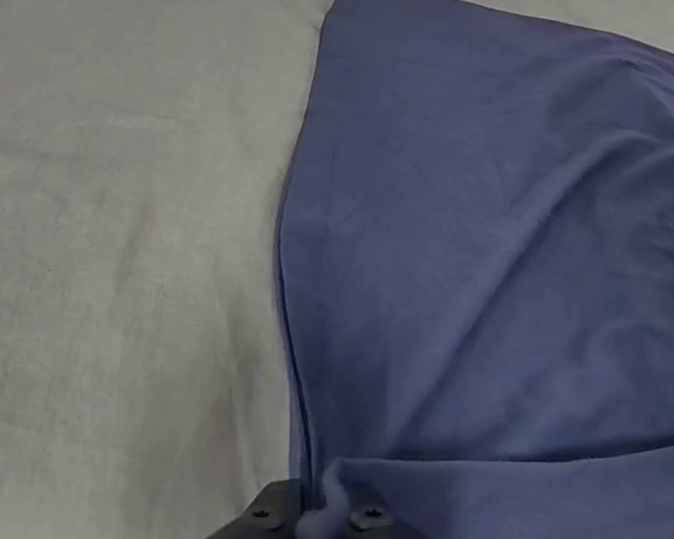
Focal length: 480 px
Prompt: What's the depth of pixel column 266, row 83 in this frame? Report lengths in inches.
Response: 11.7

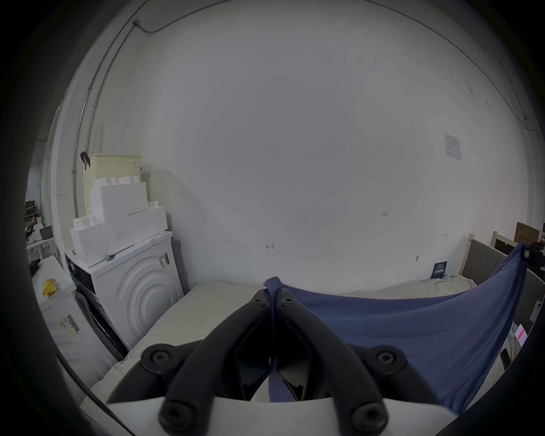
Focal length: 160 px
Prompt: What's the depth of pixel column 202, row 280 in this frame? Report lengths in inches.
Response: 40.0

